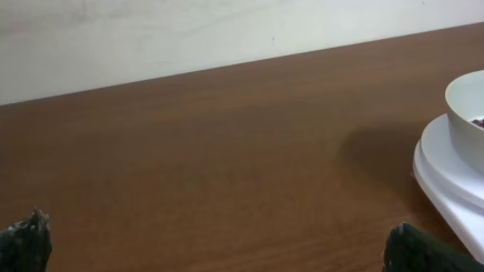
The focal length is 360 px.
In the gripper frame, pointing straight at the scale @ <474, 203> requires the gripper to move down.
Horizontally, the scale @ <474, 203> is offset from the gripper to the right.
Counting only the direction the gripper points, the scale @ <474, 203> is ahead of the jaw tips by 14 centimeters.
